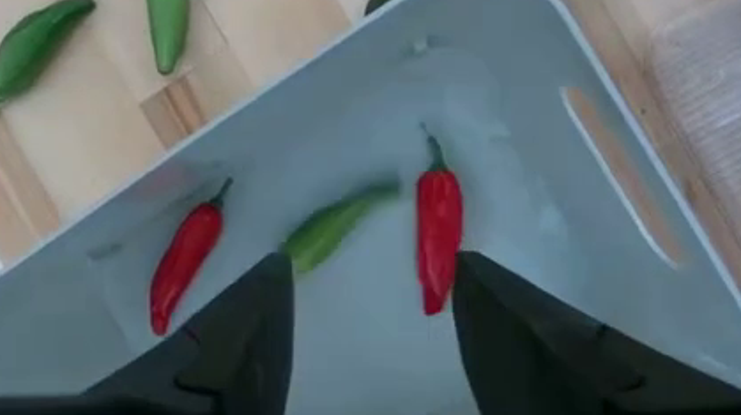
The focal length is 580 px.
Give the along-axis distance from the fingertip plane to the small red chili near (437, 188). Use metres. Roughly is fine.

around 0.09m

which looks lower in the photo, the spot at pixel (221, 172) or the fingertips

the fingertips

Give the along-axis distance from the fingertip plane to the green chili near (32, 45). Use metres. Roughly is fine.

around 0.12m

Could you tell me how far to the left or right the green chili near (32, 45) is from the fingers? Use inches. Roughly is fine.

left 5in

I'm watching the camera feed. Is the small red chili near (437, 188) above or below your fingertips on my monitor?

above

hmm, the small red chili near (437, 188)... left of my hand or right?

right

